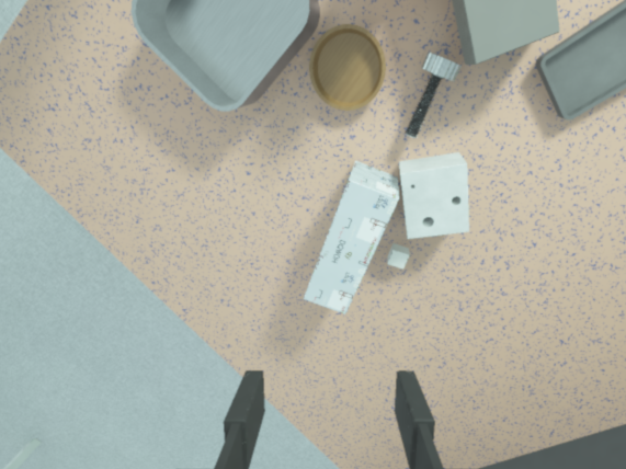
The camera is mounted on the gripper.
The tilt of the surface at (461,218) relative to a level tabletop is 0°.
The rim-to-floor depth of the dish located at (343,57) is 1.2 centimeters.
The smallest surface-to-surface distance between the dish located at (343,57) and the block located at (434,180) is 8.0 centimeters.
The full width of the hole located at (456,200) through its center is 1.1 centimeters.
